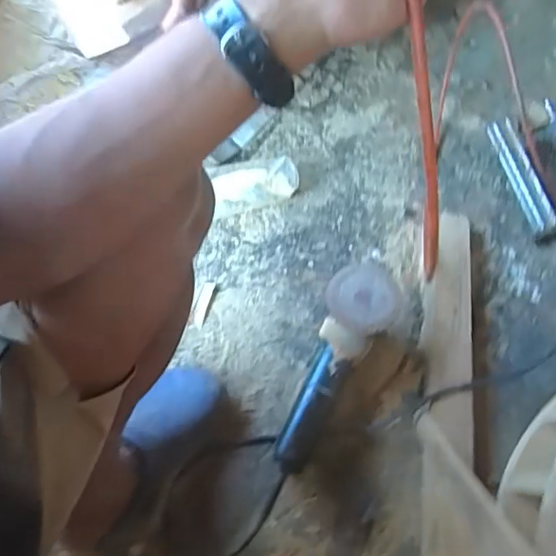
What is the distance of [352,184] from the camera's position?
0.86 meters

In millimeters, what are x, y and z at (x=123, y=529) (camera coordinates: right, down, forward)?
(-193, 316, 655)

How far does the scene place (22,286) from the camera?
34.7 centimetres

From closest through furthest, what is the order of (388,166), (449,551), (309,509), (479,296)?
(449,551) < (309,509) < (479,296) < (388,166)

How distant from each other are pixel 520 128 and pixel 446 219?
195 millimetres

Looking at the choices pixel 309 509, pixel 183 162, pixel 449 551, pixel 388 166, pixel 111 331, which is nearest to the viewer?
pixel 183 162

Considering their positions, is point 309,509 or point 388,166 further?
point 388,166

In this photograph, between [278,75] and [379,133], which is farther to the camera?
[379,133]

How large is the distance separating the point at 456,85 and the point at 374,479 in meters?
0.69

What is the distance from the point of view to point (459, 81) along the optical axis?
941 millimetres

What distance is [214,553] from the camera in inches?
25.55

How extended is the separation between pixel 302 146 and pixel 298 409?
17.83 inches

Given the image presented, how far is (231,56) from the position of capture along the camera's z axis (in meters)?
0.29

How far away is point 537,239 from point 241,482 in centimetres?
58.5

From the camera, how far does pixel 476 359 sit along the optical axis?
750mm

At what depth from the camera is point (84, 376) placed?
0.41 metres

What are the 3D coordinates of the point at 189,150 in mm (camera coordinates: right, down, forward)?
(-53, -77, 326)

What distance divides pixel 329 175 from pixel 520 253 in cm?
33.0

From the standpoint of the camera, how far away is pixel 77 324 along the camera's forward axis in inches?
14.90

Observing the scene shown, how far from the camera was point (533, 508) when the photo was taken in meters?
0.53

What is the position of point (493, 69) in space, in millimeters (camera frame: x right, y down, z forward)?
(385, -369, 934)

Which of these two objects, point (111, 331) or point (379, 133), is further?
point (379, 133)

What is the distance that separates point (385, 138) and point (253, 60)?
644mm
